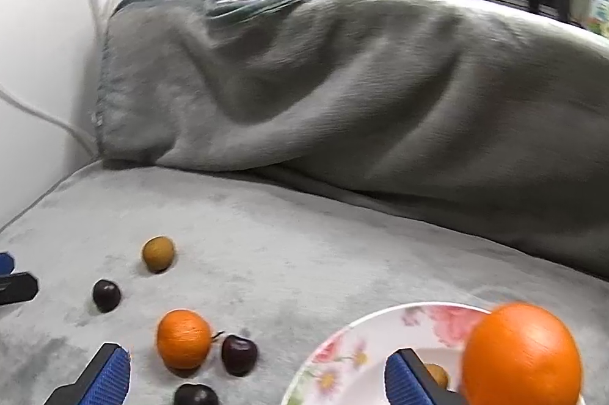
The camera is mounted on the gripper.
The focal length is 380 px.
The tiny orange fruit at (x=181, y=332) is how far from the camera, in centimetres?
21.9 centimetres.

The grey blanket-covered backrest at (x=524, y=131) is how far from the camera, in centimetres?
21.7 centimetres.

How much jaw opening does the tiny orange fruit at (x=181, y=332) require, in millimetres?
34 millimetres.

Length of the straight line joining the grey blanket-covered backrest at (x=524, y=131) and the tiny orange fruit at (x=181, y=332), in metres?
0.281 metres.

